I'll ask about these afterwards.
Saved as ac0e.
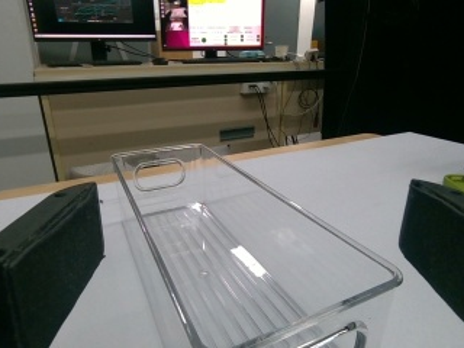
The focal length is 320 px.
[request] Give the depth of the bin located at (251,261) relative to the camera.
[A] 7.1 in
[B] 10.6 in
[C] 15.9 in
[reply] [B] 10.6 in
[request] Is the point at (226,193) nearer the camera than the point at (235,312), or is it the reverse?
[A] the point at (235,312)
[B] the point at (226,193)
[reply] [A] the point at (235,312)
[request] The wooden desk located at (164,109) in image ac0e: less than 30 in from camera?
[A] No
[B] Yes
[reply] [A] No
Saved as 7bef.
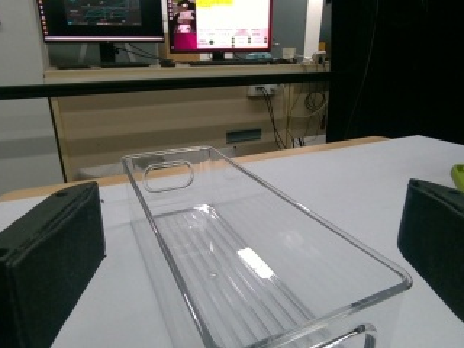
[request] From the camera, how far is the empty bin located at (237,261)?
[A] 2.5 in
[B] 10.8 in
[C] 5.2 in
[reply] [B] 10.8 in
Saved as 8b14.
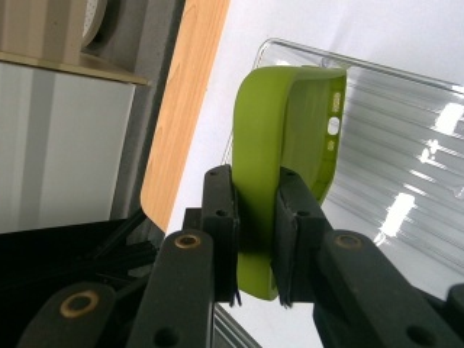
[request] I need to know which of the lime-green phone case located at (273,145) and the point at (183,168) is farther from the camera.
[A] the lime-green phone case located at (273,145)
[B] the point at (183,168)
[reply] [B] the point at (183,168)
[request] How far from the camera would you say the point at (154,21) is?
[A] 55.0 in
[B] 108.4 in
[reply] [A] 55.0 in
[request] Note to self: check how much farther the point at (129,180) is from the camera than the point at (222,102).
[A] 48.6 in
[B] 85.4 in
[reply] [A] 48.6 in
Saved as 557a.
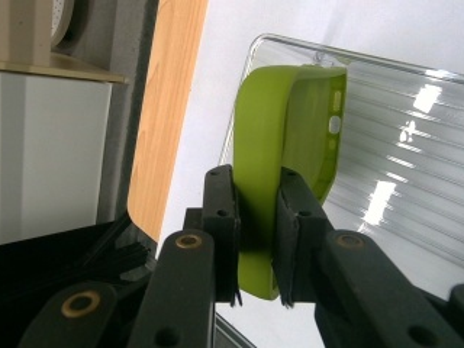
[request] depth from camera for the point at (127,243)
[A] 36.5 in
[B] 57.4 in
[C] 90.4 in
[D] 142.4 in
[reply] [B] 57.4 in
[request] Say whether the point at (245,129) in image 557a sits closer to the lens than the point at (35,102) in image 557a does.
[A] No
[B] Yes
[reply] [B] Yes
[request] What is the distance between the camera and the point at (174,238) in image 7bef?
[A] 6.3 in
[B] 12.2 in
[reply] [B] 12.2 in
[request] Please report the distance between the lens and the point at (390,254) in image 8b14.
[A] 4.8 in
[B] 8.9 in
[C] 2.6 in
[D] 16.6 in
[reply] [B] 8.9 in
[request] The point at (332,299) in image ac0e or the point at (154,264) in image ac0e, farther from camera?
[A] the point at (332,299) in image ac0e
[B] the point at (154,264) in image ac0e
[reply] [A] the point at (332,299) in image ac0e
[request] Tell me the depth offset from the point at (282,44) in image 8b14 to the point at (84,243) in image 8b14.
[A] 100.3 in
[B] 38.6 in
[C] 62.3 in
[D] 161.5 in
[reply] [B] 38.6 in
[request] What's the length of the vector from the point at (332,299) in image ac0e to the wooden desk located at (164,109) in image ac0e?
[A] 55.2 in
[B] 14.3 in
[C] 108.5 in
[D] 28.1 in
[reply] [A] 55.2 in
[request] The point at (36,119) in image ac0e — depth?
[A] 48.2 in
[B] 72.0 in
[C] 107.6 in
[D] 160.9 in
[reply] [A] 48.2 in
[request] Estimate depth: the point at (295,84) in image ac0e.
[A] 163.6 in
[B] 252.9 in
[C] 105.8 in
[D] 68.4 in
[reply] [D] 68.4 in
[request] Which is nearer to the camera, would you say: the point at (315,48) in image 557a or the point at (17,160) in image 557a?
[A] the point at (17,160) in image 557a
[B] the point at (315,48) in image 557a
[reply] [B] the point at (315,48) in image 557a
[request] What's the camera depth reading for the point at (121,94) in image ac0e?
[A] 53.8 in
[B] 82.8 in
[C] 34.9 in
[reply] [A] 53.8 in
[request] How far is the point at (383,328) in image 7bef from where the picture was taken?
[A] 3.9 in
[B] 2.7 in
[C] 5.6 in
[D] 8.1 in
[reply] [C] 5.6 in
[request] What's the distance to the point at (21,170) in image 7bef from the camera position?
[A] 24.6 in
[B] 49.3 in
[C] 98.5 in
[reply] [B] 49.3 in
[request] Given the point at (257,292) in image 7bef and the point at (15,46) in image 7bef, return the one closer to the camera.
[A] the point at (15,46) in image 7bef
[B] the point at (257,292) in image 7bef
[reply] [B] the point at (257,292) in image 7bef
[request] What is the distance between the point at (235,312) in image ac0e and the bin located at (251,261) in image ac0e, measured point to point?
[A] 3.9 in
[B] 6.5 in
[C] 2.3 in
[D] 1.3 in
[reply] [C] 2.3 in
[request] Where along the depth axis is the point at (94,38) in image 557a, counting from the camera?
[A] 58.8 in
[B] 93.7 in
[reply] [A] 58.8 in
